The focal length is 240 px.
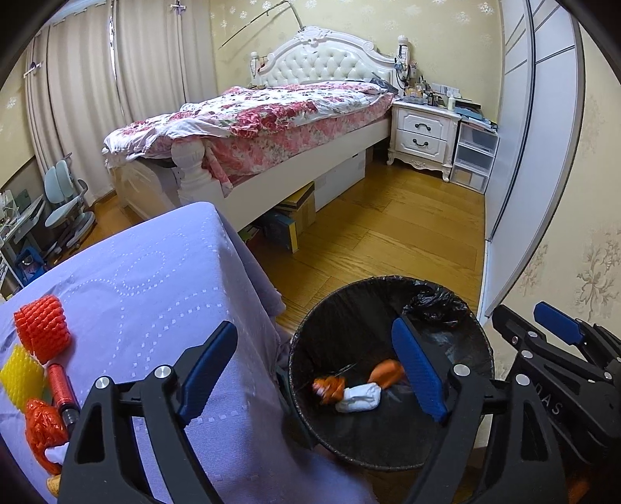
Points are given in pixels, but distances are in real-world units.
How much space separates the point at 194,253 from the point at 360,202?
1262 mm

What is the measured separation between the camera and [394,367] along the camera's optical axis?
0.31 meters

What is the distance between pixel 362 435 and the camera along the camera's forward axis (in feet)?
0.78

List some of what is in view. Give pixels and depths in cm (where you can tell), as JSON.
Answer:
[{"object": "orange foam net", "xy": [43, 326]}, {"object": "black-lined trash bin", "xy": [311, 337], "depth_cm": 30.4}, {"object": "white nightstand", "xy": [423, 132], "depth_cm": 142.7}, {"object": "orange crumpled bag", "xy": [43, 427]}, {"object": "bed", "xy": [248, 116], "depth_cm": 63.7}, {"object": "white wad", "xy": [359, 397], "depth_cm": 30.0}]

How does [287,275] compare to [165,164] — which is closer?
[165,164]

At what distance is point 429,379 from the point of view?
0.232 ft

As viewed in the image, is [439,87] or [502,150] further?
[439,87]

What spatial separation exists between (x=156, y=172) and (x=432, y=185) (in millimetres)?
1684

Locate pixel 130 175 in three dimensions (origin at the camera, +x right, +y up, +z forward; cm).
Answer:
(-109.2, 51.8, 105.6)

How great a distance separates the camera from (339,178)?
131.9 cm

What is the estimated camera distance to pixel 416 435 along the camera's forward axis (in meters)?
0.21

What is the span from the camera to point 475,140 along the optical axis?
1.28 m

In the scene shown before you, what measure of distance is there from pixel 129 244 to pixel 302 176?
0.85m

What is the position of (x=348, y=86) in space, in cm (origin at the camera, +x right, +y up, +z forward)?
(24.4, 116.3, 126.6)

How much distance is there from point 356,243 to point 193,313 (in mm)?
992

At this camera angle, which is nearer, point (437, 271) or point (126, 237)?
point (126, 237)

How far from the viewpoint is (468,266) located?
955 millimetres

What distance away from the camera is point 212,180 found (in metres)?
0.59
